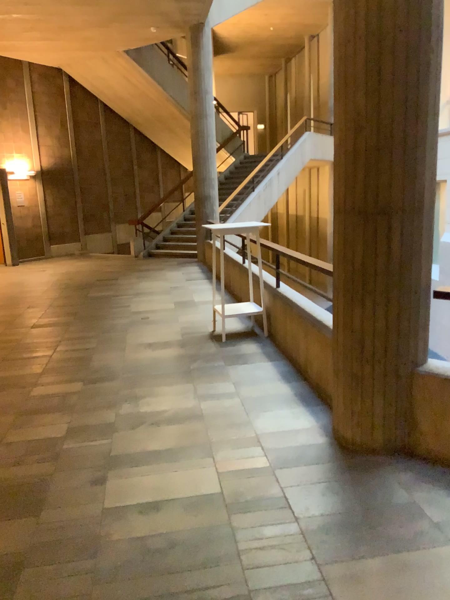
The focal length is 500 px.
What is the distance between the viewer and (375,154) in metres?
2.53

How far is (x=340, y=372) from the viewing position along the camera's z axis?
2.95 meters

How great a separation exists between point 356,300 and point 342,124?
942 millimetres

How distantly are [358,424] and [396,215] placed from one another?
120 centimetres

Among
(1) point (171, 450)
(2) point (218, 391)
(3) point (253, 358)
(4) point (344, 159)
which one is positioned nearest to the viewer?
(4) point (344, 159)

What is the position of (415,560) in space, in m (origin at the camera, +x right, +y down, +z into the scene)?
(0.78, 1.10, 2.04)

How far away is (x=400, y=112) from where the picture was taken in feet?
8.09

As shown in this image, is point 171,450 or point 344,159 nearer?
point 344,159

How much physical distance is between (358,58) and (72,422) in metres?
2.83

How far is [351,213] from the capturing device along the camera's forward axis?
2.65 m

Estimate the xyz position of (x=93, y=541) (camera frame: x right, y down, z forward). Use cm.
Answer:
(-58, 111, 221)

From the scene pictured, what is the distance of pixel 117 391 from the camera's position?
3.89 meters

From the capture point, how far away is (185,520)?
7.62ft

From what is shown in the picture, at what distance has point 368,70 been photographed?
248cm

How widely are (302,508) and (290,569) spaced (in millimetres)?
395

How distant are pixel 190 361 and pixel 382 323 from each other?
2215mm

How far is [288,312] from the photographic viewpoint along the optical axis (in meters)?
4.43

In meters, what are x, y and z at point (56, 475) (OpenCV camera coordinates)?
(-0.93, 1.01, 2.74)

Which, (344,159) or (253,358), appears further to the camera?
(253,358)

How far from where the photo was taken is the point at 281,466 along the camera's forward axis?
2.76 meters

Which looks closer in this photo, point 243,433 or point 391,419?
point 391,419

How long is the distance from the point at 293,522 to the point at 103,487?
3.32 feet

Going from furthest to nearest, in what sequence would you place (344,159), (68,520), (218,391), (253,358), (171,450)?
(253,358) → (218,391) → (171,450) → (344,159) → (68,520)
